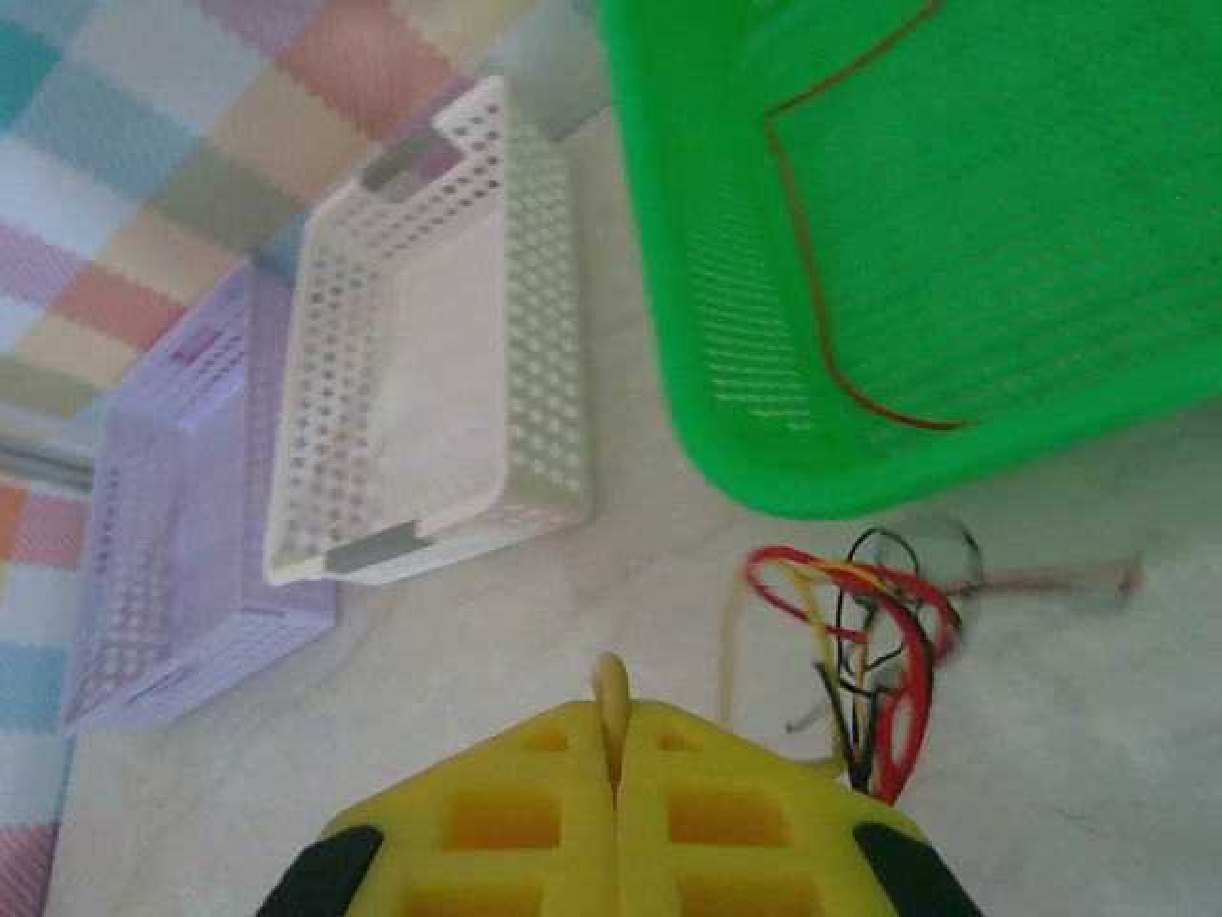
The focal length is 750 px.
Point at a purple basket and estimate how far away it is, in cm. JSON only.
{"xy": [184, 619], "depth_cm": 67.3}
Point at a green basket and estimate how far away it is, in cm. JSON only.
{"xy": [1007, 182], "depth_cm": 33.4}
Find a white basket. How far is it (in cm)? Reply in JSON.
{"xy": [434, 440], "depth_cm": 53.0}
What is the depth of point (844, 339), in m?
0.359
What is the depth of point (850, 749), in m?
0.295
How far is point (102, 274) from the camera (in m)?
0.636
